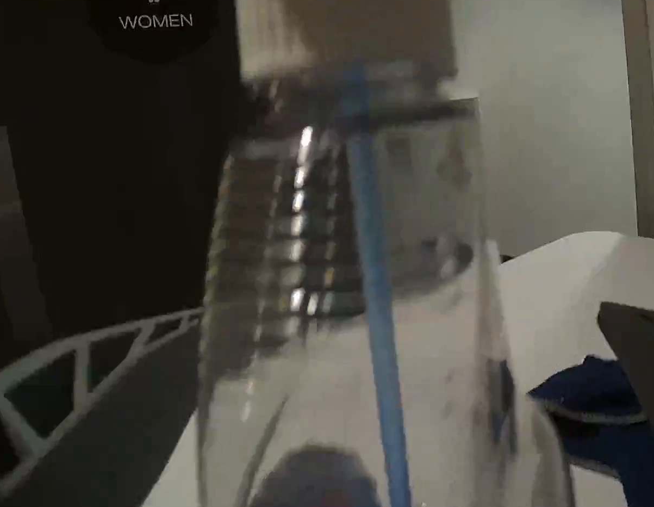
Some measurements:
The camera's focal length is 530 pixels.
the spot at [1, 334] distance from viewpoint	113 centimetres
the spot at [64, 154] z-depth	111 centimetres
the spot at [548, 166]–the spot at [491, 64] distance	71 centimetres
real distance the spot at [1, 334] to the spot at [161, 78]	63 centimetres
